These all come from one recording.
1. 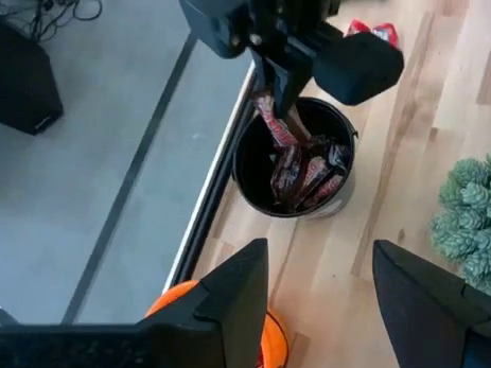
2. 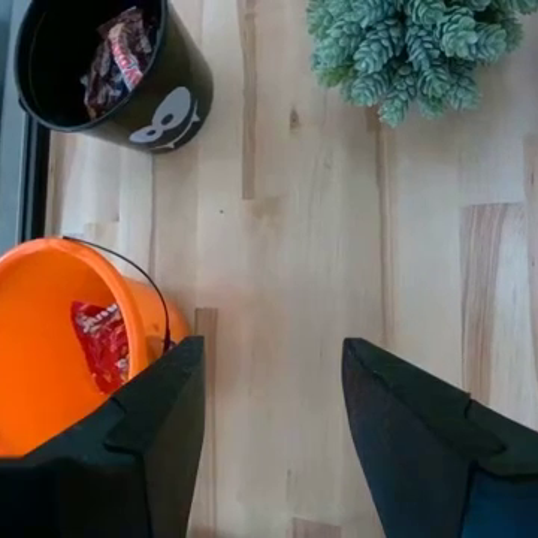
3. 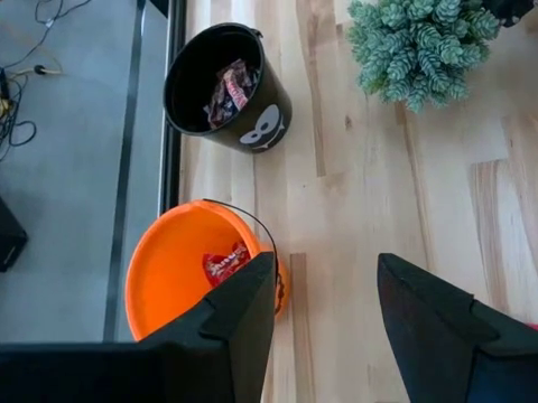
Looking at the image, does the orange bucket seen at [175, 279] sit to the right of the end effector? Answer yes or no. no
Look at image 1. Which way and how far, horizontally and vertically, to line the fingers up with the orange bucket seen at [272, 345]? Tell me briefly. 29 millimeters left and 203 millimeters down.
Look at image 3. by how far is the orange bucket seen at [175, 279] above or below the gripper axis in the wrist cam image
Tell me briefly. Roughly 173 millimeters down.
